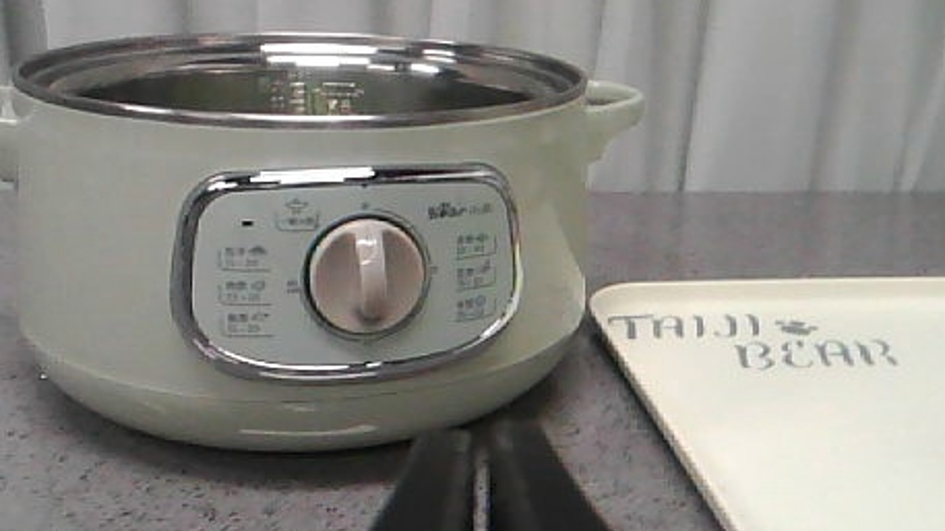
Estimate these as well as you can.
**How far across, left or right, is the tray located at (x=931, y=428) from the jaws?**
right: 0.193m

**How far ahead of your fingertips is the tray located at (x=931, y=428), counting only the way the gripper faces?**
0.262m

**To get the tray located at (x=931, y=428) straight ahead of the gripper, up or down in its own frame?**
down

